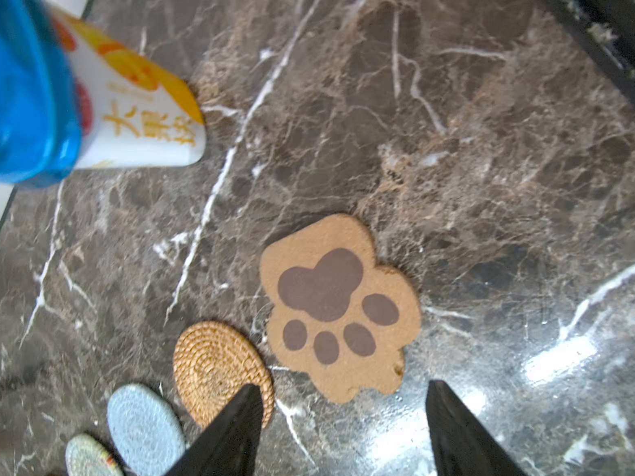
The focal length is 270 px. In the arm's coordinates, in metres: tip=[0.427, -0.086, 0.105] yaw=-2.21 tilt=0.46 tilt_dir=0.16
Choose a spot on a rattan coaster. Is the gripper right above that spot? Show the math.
Rattan coaster: at (219, 362)
Where the gripper would land: (390, 306)
Gap right in the image ≈ -0.146 m
Gap up in the image ≈ -0.069 m
Image right, in the arm's axes = (cos(yaw), sin(yaw)) = (cos(-2.21), sin(-2.21)) = (-0.597, -0.803)
Image up, in the arm's axes = (-sin(yaw), cos(yaw)) = (0.803, -0.597)
Move = gap right · image right + gap up · image up = -0.146 · (-0.597, -0.803) + (-0.069) · (0.803, -0.597) = (0.032, 0.158) m
Goal = tip + move = (0.427, -0.086) + (0.032, 0.158) = (0.459, 0.072) m
Distance to move = √(0.032² + 0.158²) = 0.161 m
Lined up (within 0.02 m)? 0.161 ≥ 0.02, so no
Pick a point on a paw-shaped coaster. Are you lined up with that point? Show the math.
Paw-shaped coaster: at (343, 322)
Where the gripper would land: (390, 306)
Gap right in the image ≈ -0.032 m
Gap up in the image ≈ -0.015 m
Image right, in the arm's axes = (cos(yaw), sin(yaw)) = (cos(-2.21), sin(-2.21)) = (-0.597, -0.803)
Image up, in the arm's axes = (-sin(yaw), cos(yaw)) = (0.803, -0.597)
Move = gap right · image right + gap up · image up = -0.032 · (-0.597, -0.803) + (-0.015) · (0.803, -0.597) = (0.007, 0.035) m
Goal = tip + move = (0.427, -0.086) + (0.007, 0.035) = (0.434, -0.051) m
Distance to move = √(0.007² + 0.035²) = 0.036 m
Lined up (within 0.02 m)? 0.036 ≥ 0.02, so no
